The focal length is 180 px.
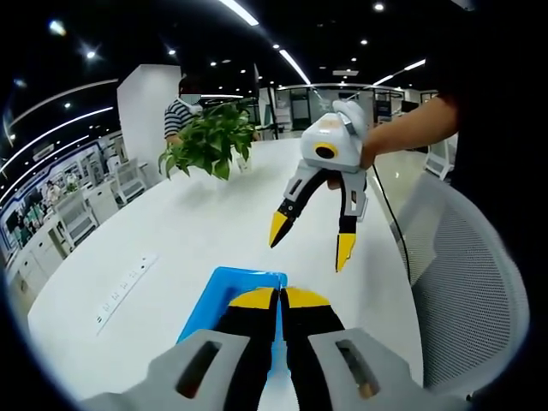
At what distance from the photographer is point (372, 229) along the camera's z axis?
39.5cm

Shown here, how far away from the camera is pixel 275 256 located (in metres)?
0.36

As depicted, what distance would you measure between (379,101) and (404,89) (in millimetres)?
1186

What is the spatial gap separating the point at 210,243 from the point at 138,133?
123.35 inches

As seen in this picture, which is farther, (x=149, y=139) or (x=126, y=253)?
(x=149, y=139)

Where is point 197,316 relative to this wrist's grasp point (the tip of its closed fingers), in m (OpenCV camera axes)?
(-0.119, 0.101, 0.091)

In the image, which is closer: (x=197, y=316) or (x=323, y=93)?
(x=197, y=316)

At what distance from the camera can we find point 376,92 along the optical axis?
14.400ft

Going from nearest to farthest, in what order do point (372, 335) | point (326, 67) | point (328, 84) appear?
point (372, 335), point (326, 67), point (328, 84)

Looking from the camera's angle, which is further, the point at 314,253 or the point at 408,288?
the point at 314,253

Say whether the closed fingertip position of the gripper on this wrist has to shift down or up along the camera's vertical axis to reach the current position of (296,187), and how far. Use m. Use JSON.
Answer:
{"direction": "up", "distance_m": 0.084}

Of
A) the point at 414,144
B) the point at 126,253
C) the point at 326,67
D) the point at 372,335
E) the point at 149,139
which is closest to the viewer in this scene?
the point at 372,335

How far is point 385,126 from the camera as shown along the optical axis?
0.24 meters

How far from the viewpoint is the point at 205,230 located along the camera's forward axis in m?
0.47

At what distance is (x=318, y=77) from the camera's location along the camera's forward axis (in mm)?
4665

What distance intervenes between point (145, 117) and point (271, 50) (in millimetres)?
3033

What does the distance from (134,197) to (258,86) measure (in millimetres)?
2178

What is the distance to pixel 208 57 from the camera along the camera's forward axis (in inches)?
106.69

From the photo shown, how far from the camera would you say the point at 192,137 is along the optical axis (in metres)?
0.57

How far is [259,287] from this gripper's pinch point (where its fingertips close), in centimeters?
18.1

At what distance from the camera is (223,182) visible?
79.9cm

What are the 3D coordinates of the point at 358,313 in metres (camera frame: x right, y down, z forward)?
(0.124, 0.166, 0.223)

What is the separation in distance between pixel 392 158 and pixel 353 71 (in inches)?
122.34

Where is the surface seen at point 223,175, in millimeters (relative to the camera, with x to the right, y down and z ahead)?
(-196, -108, 625)

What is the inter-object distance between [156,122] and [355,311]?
3.53 m

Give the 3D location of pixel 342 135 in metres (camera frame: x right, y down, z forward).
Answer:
(0.070, -0.075, 0.175)

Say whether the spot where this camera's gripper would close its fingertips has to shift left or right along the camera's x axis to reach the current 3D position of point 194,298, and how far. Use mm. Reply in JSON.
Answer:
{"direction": "left", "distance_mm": 157}
